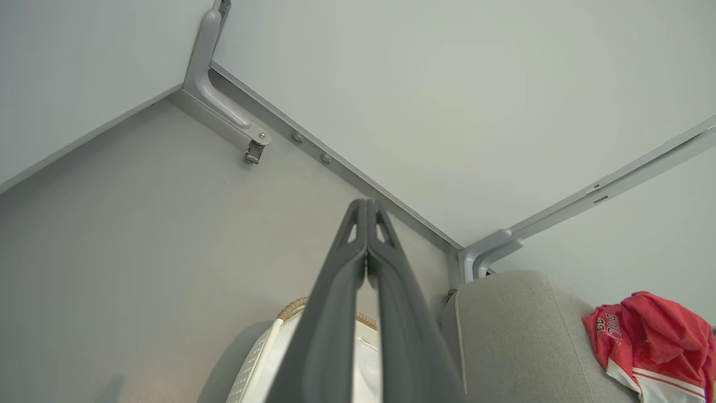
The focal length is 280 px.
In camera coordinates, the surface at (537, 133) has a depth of 0.62 m.
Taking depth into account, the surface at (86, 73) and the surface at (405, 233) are 0.78 m apart.
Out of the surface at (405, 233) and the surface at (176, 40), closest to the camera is the surface at (176, 40).
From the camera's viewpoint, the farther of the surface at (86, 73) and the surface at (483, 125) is the surface at (483, 125).
